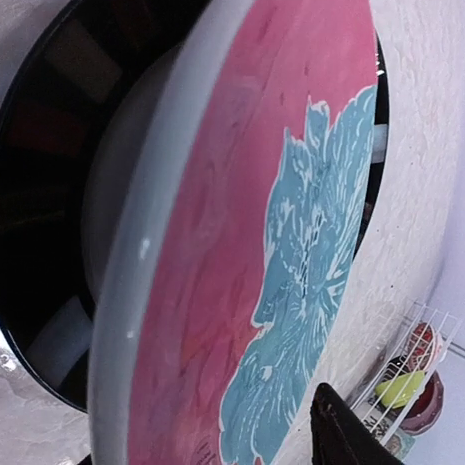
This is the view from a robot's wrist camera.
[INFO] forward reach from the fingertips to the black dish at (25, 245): 0.8 centimetres
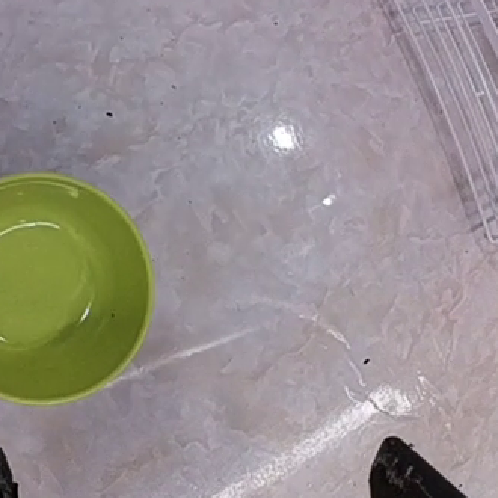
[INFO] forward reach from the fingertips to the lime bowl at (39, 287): 17.4 centimetres
